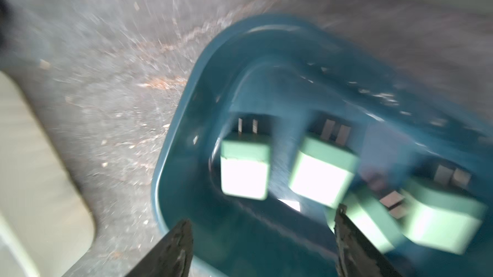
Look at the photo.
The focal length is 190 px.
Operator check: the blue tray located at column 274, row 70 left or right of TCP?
right
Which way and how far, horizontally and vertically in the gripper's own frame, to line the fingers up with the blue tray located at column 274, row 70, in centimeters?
right: 1, up: 6
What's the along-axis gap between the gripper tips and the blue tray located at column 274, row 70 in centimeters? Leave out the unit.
10
